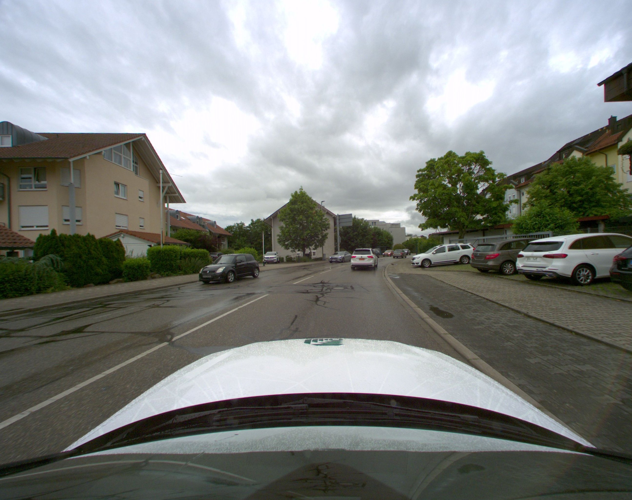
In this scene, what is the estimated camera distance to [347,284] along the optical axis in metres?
10.5

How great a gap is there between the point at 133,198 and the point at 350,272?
73.2ft

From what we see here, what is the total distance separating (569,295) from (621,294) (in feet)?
3.10

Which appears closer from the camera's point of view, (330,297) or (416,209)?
(330,297)

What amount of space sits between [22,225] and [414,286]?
2636cm

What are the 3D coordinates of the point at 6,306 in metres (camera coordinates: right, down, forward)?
(-9.69, 1.75, 7.30)

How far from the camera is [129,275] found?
13.0 meters

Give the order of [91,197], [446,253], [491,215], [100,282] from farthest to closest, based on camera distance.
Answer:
[491,215] > [91,197] > [446,253] > [100,282]

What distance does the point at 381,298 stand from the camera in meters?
7.49

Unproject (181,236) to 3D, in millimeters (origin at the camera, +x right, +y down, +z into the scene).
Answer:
(-19110, -1661, 32422)

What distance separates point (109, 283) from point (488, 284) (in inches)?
718

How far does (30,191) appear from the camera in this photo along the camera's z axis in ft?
55.5

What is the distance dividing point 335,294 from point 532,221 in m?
13.9

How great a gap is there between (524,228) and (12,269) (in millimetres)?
25104

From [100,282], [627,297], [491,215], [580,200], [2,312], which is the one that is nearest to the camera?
[627,297]

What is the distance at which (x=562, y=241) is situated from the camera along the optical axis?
7.44 m

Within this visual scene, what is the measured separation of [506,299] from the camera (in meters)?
6.13

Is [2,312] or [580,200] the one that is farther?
[580,200]

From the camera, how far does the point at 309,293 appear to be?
8298mm

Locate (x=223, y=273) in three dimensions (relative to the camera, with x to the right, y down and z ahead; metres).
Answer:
(-4.92, 1.26, 12.03)

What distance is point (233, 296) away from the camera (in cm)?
794

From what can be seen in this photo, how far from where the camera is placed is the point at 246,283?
11335 millimetres

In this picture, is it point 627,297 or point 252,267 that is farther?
point 252,267
